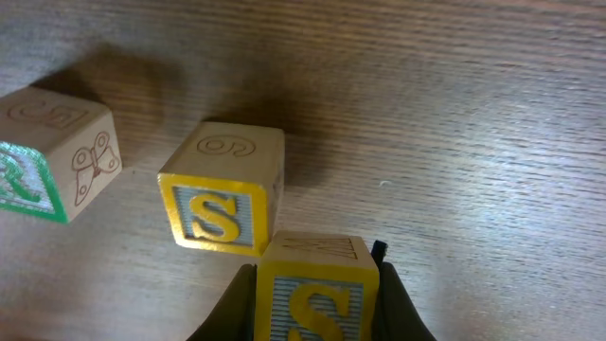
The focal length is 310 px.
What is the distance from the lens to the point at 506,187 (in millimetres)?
109

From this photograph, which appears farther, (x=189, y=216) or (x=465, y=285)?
(x=465, y=285)

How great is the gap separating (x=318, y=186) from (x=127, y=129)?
74 mm

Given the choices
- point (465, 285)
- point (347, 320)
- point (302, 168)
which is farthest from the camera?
point (465, 285)

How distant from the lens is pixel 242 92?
98 millimetres

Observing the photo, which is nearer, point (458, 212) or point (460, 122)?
point (460, 122)

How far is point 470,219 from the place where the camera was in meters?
0.119

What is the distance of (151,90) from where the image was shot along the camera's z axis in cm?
10.2

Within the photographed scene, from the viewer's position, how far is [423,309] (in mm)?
159

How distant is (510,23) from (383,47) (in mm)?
32

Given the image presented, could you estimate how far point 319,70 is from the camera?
9.2 centimetres

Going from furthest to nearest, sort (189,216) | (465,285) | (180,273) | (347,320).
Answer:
(180,273), (465,285), (189,216), (347,320)

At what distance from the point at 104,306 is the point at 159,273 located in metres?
0.067

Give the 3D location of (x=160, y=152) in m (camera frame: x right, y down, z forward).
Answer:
(-0.053, -0.007, 0.116)

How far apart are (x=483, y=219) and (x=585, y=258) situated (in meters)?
0.050

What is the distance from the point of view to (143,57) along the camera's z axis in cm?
9.5

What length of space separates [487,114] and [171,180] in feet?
0.312

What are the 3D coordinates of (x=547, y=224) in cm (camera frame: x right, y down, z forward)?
(9.5, 2.1, 11.7)

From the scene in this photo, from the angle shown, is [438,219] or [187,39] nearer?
[187,39]

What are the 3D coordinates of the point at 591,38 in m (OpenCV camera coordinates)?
(0.075, -0.034, 0.079)

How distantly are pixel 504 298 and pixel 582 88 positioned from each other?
0.106 m

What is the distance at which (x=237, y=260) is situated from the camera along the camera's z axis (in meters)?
0.152

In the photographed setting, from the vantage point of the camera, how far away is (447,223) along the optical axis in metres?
0.122
